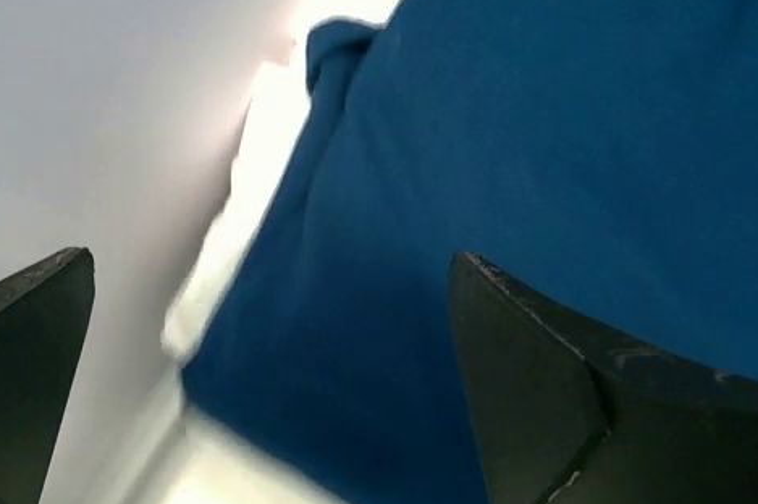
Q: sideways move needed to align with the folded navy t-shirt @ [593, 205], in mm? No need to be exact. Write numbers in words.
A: one hundred nine millimetres right
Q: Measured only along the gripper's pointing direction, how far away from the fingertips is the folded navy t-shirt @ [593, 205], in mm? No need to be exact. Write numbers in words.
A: fifty-three millimetres
